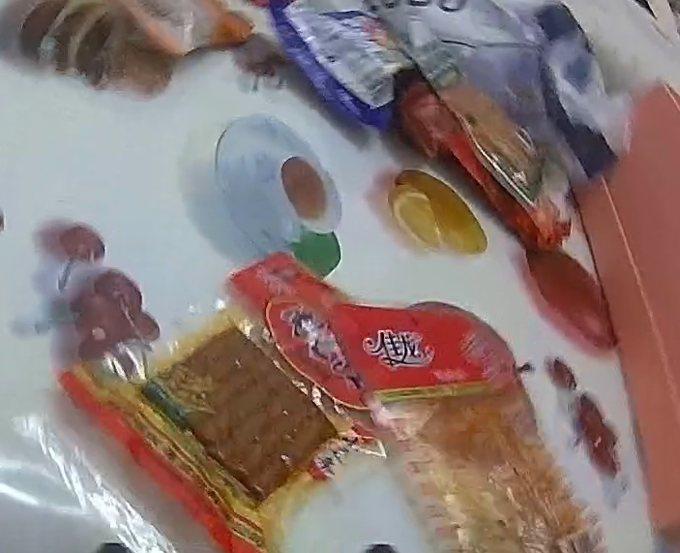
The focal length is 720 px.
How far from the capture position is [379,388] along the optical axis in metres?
0.289

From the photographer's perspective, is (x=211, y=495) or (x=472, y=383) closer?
(x=211, y=495)

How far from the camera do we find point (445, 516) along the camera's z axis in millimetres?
262

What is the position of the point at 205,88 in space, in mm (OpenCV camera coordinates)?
(-69, -102, 374)

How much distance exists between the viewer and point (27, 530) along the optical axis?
17.3cm

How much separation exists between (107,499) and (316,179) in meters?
0.219

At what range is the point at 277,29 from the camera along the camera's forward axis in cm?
40.8

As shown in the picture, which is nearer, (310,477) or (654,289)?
(310,477)

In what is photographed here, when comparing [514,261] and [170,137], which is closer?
[170,137]

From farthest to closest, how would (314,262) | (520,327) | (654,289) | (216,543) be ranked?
(654,289) > (520,327) > (314,262) > (216,543)

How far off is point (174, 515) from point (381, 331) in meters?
0.139

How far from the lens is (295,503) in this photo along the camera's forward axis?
0.747 ft

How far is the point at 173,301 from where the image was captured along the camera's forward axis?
260mm

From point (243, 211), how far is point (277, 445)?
119mm

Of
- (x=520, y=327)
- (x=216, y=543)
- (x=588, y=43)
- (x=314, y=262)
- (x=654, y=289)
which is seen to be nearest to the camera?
(x=216, y=543)

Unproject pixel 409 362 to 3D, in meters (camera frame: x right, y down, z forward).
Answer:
(0.030, 0.037, 0.311)

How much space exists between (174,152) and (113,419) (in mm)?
151

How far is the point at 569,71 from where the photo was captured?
53.1 cm

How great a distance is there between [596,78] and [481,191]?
0.172m

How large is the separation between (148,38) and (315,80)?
0.354 feet

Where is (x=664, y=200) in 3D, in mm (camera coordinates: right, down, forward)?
(222, -58, 461)

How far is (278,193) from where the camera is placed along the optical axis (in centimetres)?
34.4

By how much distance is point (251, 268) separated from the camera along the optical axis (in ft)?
0.972
